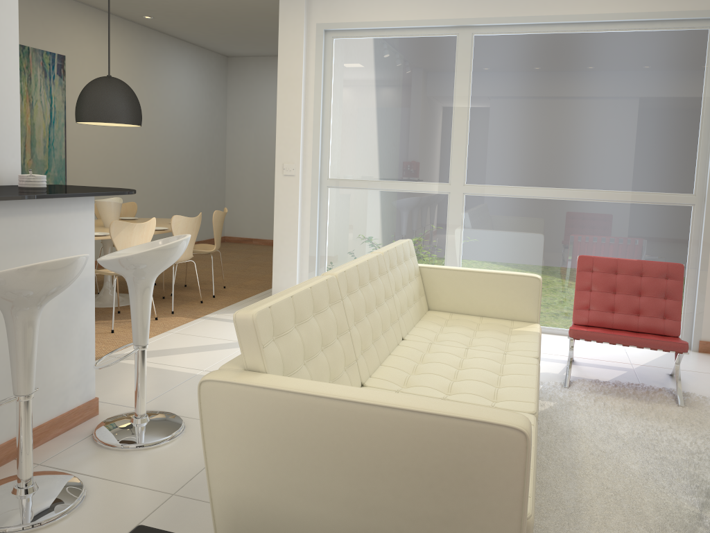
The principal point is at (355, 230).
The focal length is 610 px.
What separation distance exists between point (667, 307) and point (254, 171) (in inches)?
299

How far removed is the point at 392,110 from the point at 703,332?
322 cm

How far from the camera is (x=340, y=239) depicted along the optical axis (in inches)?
233

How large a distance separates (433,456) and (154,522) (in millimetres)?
1318

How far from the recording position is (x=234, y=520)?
1857 millimetres

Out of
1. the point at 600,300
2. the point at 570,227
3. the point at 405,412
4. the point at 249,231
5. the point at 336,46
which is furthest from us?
the point at 249,231

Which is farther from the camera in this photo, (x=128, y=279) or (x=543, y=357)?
(x=543, y=357)

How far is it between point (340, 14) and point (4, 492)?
15.1ft

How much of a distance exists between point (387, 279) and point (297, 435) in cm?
166

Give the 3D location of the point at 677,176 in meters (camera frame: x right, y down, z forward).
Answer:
(2.62, -0.44, 4.99)

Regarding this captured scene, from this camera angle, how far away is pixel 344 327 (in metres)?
2.60

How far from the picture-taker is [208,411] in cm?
185

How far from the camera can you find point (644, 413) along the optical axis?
362cm

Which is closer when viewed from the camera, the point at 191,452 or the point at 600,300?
the point at 191,452

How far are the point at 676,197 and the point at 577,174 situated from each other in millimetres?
782

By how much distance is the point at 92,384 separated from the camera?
3.28 metres

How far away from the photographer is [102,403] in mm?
3481

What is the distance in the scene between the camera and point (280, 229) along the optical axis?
233 inches

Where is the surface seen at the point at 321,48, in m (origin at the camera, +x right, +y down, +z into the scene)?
(-0.31, -1.69, 5.73)

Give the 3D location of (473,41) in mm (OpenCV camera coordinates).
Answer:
(1035, -1653, 5376)

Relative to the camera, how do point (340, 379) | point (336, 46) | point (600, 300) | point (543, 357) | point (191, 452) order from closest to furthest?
point (340, 379), point (191, 452), point (600, 300), point (543, 357), point (336, 46)

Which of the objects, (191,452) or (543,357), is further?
(543,357)

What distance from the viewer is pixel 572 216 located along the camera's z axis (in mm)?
5261
